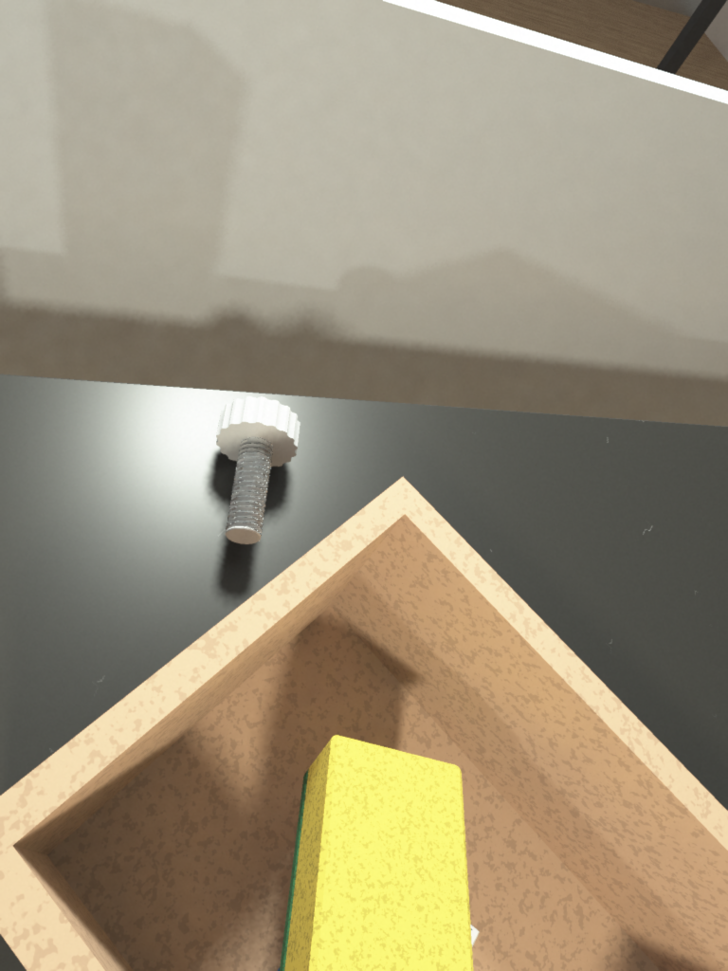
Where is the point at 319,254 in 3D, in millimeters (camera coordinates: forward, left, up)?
(582, 39, 205)

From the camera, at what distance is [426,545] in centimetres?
28.0

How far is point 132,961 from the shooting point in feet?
0.885

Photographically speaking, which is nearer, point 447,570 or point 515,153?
point 447,570

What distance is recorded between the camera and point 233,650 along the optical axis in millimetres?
228

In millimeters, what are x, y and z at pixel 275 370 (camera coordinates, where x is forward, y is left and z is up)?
(714, 96, 125)

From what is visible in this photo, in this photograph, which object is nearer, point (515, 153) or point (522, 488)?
point (522, 488)

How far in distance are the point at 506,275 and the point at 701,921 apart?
53.0 cm

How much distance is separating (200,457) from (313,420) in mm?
81

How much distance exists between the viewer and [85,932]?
0.654ft

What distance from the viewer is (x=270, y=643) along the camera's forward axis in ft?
0.929

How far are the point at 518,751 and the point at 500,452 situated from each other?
0.223 meters

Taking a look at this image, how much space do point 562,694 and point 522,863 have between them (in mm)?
129

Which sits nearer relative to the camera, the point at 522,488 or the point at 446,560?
the point at 446,560

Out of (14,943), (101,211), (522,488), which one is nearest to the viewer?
(14,943)

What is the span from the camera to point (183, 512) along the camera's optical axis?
377 millimetres

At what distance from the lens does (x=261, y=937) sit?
0.944 feet

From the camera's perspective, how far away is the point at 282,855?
0.306 meters

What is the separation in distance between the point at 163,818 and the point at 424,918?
0.429 feet

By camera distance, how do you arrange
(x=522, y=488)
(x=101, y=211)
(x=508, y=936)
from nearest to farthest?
(x=508, y=936) → (x=522, y=488) → (x=101, y=211)

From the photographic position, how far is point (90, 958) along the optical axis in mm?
176

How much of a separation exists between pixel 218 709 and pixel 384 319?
0.451m

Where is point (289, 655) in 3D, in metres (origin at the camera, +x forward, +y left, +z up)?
(0.353, 0.040, -0.091)
